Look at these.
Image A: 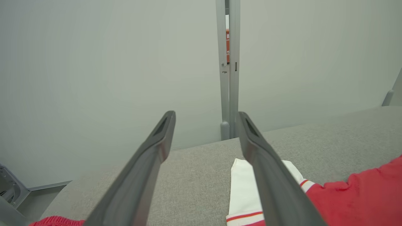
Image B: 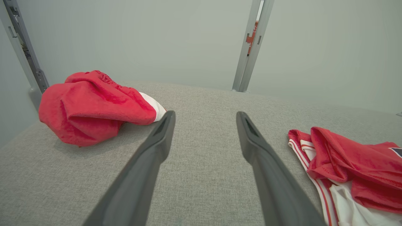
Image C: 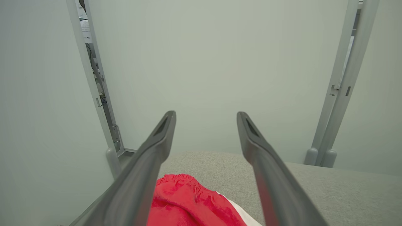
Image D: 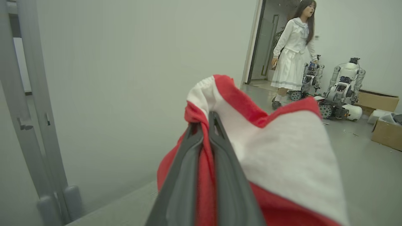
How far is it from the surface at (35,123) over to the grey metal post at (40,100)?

Best guess: 6.3 cm.

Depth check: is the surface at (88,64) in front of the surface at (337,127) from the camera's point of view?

yes

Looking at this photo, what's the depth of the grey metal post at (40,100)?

About 38.3 cm.

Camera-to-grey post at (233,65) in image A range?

59.1 cm or so.

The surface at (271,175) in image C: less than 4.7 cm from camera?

no

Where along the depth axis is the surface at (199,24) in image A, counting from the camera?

Roughly 50.7 cm from the viewpoint.

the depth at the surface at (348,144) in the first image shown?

Approximately 33.6 cm.

